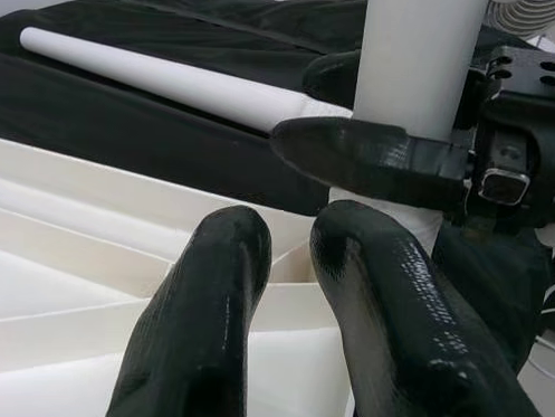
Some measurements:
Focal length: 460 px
From where the picture was taken, the surface at <428, 312> is about 62 millimetres away.
The distance from the surface at <417, 170> to the surface at <461, 138> is 25 millimetres.
Between the surface at <35, 199> and the surface at <461, 138>, the lens is nearest to the surface at <461, 138>.
